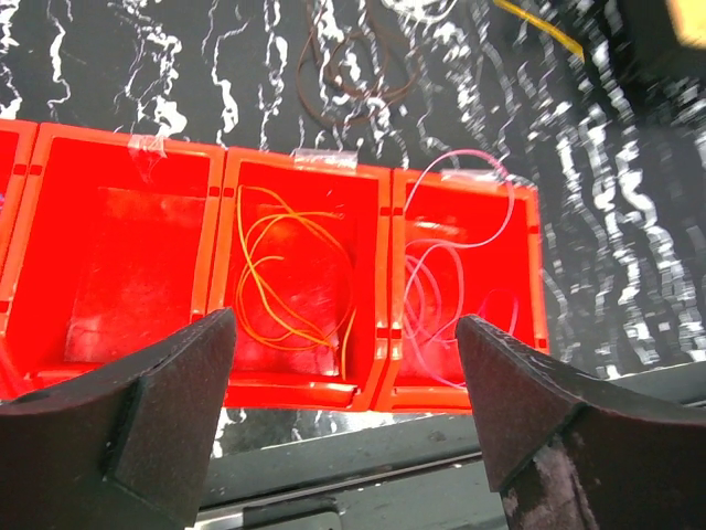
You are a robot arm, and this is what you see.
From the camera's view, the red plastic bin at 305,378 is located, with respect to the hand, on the left.
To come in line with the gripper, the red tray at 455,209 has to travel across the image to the left.
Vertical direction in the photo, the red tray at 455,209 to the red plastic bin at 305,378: down.
